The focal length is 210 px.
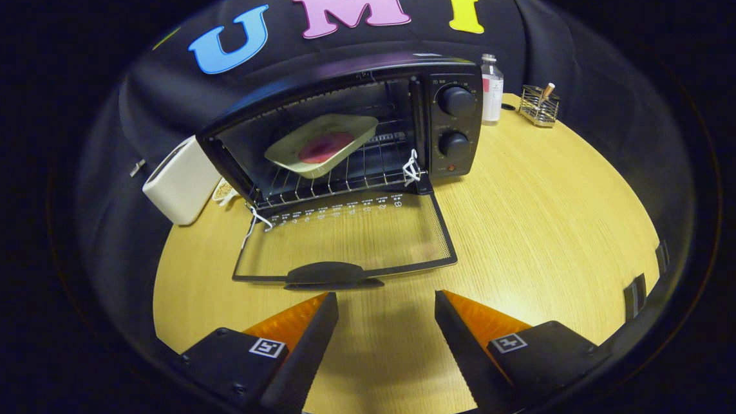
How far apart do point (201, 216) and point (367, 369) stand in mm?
509

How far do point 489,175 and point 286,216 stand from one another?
326 mm

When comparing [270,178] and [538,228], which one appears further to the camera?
[270,178]

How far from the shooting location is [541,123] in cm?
33.7

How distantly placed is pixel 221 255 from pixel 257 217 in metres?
0.139

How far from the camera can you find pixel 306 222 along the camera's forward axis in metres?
0.304

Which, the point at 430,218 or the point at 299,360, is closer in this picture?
the point at 299,360

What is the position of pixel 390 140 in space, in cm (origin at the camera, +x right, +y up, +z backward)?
(3.3, 11.8, -30.7)

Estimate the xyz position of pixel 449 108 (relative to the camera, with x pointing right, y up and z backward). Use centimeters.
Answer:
(7.7, 11.0, -17.2)

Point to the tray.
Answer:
(321, 143)

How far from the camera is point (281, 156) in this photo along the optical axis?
0.901 ft

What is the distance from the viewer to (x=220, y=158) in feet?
0.692

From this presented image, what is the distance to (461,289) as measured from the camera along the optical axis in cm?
19.0

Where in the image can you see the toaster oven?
(377, 120)

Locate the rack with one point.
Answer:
[351, 171]

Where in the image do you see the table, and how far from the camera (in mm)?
(543, 230), 199 mm

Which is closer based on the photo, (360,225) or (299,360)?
(299,360)

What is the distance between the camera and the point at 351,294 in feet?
0.716

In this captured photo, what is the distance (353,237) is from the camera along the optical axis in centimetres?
26.7

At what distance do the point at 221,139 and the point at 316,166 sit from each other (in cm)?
13.0

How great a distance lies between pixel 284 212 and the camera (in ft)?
1.065
